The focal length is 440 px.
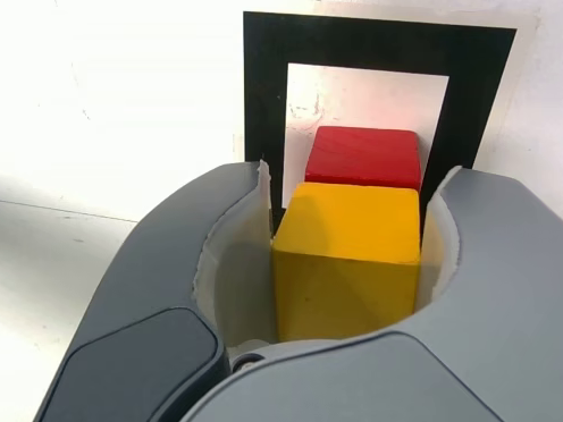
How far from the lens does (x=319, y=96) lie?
0.18 metres

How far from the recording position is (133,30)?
17.7cm

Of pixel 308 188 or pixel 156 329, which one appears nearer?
pixel 156 329

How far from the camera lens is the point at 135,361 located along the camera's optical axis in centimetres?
6.9

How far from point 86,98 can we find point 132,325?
0.515 feet

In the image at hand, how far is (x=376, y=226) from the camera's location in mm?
127

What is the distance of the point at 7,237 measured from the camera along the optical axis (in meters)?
0.26

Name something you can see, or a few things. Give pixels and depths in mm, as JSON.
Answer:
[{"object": "red cube", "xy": [363, 154], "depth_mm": 164}, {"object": "small solid yellow cube", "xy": [345, 258], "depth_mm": 116}]

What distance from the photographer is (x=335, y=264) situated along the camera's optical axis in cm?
11.7

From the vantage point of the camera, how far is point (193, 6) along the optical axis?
168 millimetres

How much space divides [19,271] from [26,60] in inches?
5.89

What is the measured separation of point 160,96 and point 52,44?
5.1 centimetres

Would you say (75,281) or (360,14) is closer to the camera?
(360,14)

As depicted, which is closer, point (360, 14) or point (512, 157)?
point (360, 14)

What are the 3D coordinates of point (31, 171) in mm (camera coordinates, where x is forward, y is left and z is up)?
(231, 134, 21)

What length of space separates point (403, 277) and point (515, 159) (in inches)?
3.89

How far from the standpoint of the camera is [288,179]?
0.672 feet

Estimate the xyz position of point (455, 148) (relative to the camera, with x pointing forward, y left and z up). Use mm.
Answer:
(182, -71, 26)
